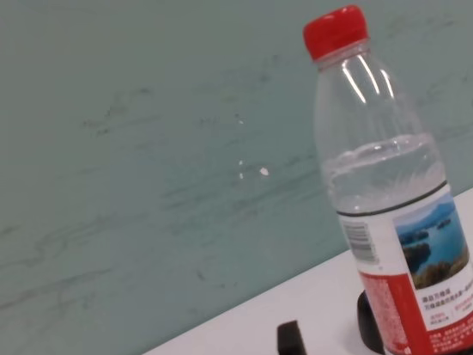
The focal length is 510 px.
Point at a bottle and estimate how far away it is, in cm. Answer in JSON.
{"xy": [382, 168], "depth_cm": 26.1}
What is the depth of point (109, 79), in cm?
49.0
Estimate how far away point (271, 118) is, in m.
0.558
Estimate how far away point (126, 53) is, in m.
0.493
